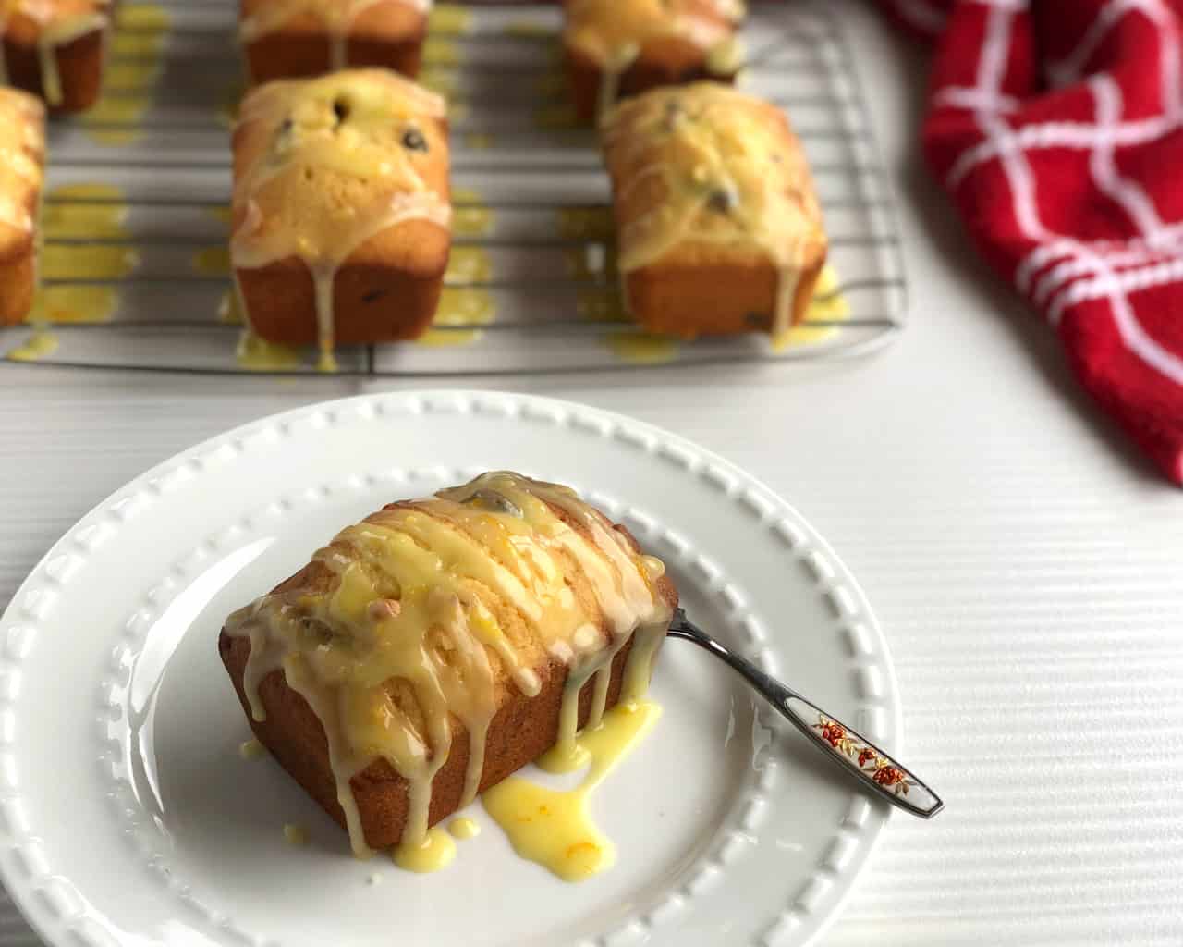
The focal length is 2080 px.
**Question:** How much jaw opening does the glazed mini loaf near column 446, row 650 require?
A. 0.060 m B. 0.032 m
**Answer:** A

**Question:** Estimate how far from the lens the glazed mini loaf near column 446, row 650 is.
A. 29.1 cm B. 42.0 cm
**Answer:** B

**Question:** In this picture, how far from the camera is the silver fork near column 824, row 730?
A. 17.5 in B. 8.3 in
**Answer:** A

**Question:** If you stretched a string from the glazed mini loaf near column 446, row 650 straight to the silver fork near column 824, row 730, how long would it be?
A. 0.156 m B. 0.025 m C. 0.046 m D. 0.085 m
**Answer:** D

